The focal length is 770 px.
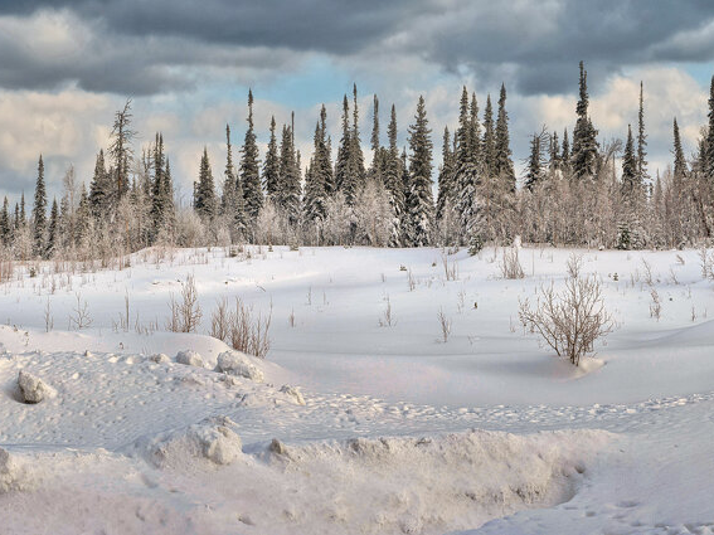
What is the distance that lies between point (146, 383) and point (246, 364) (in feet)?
2.90

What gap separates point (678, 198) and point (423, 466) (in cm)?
3464

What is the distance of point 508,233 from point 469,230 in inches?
131

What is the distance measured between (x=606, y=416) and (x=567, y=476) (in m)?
1.31

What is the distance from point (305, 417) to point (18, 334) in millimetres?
3934

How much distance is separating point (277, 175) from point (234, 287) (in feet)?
127

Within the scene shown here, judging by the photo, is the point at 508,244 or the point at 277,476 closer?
the point at 277,476

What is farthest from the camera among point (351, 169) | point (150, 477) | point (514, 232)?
point (351, 169)

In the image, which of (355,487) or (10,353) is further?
(10,353)

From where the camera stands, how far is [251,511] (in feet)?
11.0

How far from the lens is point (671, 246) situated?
30.7 meters

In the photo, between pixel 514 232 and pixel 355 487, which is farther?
pixel 514 232

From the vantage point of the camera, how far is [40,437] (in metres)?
4.68

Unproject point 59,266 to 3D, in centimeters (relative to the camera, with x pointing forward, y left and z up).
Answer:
(2034, 814, 4)

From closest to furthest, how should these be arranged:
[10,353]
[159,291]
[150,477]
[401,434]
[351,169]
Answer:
[150,477]
[401,434]
[10,353]
[159,291]
[351,169]

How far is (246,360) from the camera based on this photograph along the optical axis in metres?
6.30

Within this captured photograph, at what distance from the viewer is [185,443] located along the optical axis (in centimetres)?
370

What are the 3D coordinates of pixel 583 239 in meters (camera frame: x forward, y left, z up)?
(29.17, -8.17, 1.01)

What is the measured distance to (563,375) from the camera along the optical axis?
7.58 m

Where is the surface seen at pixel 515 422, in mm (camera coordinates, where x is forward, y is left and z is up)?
(5130, -1012, -1004)

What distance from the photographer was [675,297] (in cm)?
1360

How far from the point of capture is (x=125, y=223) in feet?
101

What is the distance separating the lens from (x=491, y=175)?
4017 cm
